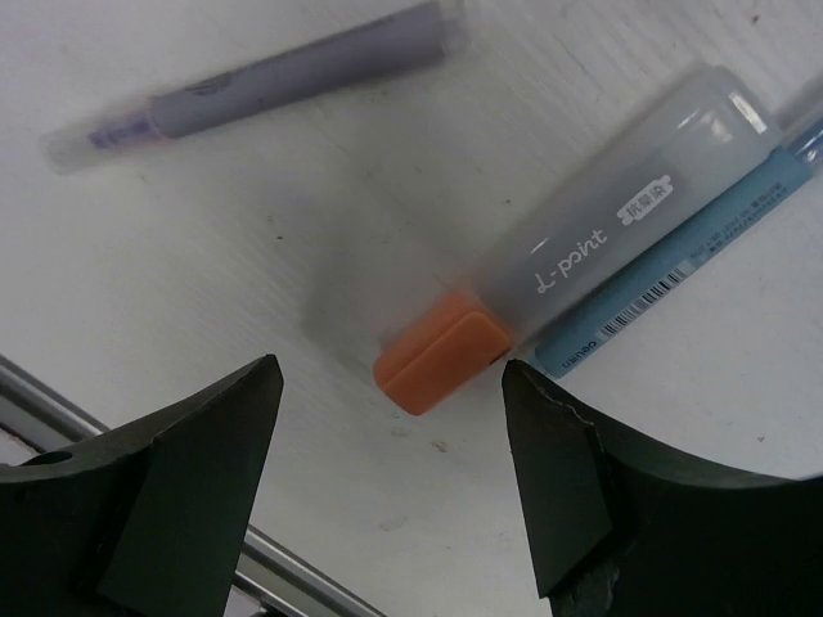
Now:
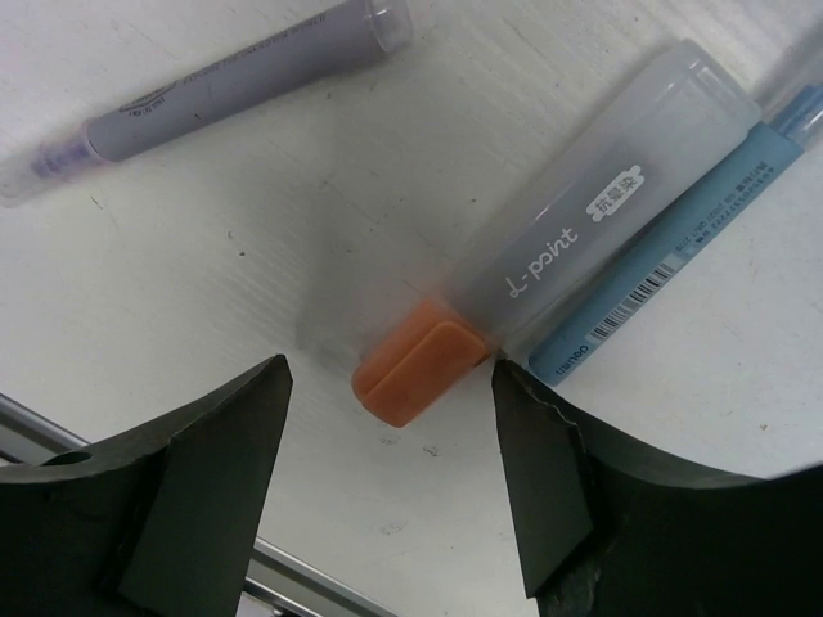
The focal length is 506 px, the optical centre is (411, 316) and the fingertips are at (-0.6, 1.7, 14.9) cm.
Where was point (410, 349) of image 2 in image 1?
[437, 338]
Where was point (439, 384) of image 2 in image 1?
[460, 375]
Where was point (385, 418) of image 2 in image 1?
[404, 406]
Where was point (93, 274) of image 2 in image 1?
[128, 247]
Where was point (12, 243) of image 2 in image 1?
[55, 210]
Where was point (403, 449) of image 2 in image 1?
[411, 443]
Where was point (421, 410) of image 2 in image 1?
[439, 400]
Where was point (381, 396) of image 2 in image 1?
[402, 384]
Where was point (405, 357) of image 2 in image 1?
[431, 346]
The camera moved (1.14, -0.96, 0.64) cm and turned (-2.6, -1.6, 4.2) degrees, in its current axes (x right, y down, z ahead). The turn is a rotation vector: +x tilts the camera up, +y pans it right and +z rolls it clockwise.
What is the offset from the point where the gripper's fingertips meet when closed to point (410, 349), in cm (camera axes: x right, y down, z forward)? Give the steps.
Same point in image 1: (437, 338)
Lens distortion: small
Without the rotation = (437, 338) rotated by (2.6, 1.6, -4.2) degrees = (452, 313)
Shift in x = 452 − 410 = 42 px
Pixels from centre = 452 − 411 = 41 px
Depth = (focal length × move right − pixels from centre × move ahead) ÷ shift = (506 × 1.14 − 41 × 0.64) ÷ 42 = (576.84 − 26.24) ÷ 42 = 550.6 ÷ 42 = 13.1 cm
Right of the camera = (x − centre x) × depth ÷ focal length = (410 − 411) × 13.1 ÷ 506 = 0.0 cm
Down from the camera = (y − centre y) × depth ÷ focal length = (349 − 316) × 13.1 ÷ 506 = 0.9 cm
Offset = (right, down, depth) − fingertips = (0.0, 0.9, 13.1) − (-0.6, 1.7, 14.9) = (0.6, -0.8, -1.8) cm
Between the fingers? no
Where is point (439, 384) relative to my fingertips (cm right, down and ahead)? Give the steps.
Same point in image 1: (460, 375)
Lens distortion: small
Without the rotation = (460, 375) rotated by (2.6, 1.6, -4.2) degrees = (477, 348)
Shift in x = 477 − 439 = 38 px
Pixels from centre = 477 − 411 = 66 px
Depth = (focal length × move right − pixels from centre × move ahead) ÷ shift = (506 × 1.14 − 66 × 0.64) ÷ 38 = (576.84 − 42.24) ÷ 38 = 534.6 ÷ 38 = 14.1 cm
Right of the camera = (x − centre x) × depth ÷ focal length = (439 − 411) × 14.1 ÷ 506 = 0.8 cm
Down from the camera = (y − centre y) × depth ÷ focal length = (384 − 316) × 14.1 ÷ 506 = 1.9 cm
Offset = (right, down, depth) − fingertips = (0.8, 1.9, 14.1) − (-0.6, 1.7, 14.9) = (1.4, 0.2, -0.8) cm
Between the fingers? yes
